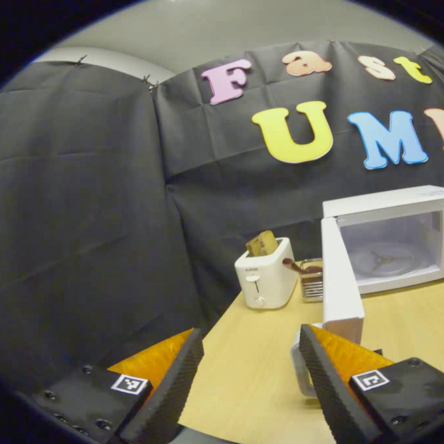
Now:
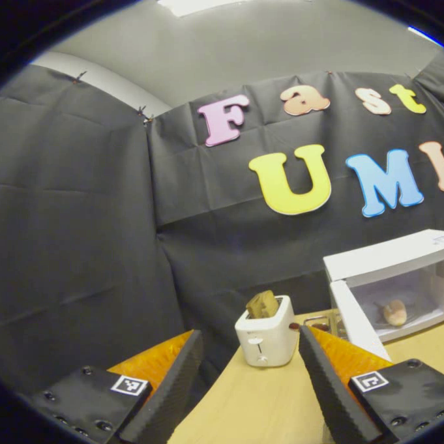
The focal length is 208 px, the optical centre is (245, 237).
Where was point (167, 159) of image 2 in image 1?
[174, 117]
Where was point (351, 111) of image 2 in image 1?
[353, 74]
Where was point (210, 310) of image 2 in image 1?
[216, 253]
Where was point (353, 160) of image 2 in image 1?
[355, 117]
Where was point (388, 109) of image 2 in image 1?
[392, 76]
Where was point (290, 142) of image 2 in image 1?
[292, 99]
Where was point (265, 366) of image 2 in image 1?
[262, 308]
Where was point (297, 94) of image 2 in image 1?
[299, 58]
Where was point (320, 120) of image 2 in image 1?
[322, 80]
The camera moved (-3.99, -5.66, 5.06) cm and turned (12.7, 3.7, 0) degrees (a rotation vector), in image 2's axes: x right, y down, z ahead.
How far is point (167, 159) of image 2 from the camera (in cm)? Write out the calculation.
In image 1: (174, 117)
Lens distortion: too large to triangulate
Depth ~ 96.2 cm
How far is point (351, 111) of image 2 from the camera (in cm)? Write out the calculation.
In image 1: (353, 74)
Lens distortion: too large to triangulate
Depth ~ 79.8 cm
